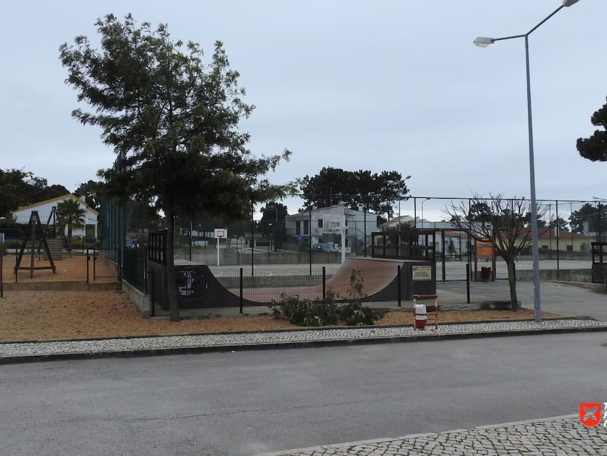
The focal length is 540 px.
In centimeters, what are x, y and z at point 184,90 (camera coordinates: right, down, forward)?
(-273, -314, 1234)

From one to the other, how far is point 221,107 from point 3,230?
5757 cm

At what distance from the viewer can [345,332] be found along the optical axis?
12042 millimetres

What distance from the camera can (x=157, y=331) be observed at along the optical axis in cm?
1169

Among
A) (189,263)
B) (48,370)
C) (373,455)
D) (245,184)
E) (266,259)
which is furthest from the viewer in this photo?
(266,259)

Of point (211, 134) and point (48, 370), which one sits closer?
point (48, 370)

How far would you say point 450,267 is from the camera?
27.9m

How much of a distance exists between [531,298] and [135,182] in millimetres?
15296

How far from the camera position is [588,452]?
4.90 metres

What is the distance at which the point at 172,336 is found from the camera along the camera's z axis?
433 inches

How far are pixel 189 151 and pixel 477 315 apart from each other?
30.6 feet

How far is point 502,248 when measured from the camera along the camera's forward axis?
17.0 meters

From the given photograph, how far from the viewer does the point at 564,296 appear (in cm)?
2106

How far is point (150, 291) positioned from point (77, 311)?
7.08 feet

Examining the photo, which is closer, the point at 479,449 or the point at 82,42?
the point at 479,449

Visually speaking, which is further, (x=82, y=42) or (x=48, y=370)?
(x=82, y=42)

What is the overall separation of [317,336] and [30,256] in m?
29.4

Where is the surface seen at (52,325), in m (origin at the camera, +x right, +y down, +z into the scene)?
(-5.69, 2.22, 12.04)

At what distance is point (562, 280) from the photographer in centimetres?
2816

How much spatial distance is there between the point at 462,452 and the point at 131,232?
20691 millimetres

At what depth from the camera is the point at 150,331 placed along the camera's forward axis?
11.7 metres

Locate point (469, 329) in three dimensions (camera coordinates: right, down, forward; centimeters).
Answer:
(378, 231, 1262)

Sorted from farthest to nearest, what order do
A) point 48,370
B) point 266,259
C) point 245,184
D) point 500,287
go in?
point 266,259 → point 500,287 → point 245,184 → point 48,370
